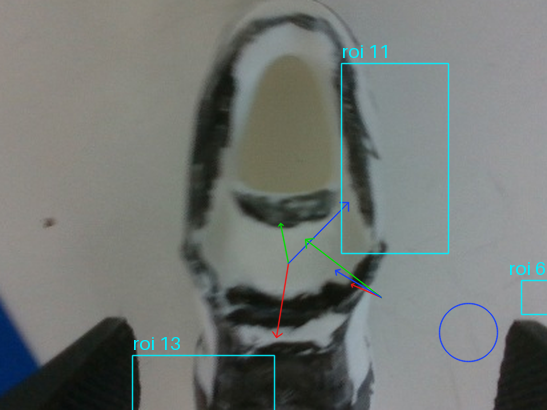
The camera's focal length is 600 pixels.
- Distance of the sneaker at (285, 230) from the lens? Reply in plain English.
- Approximately 0.140 metres.
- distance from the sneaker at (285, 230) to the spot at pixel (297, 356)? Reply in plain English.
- 0.035 metres or so.
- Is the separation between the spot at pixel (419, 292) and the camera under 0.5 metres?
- yes
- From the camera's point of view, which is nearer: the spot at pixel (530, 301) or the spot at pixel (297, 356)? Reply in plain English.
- The spot at pixel (297, 356).
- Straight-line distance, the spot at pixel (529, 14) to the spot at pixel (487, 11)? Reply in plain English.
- About 0.013 metres.
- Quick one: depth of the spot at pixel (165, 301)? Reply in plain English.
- Estimated at 0.203 metres.
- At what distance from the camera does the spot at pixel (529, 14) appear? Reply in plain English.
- 0.189 metres.
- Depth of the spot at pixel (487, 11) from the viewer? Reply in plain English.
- Approximately 0.189 metres.
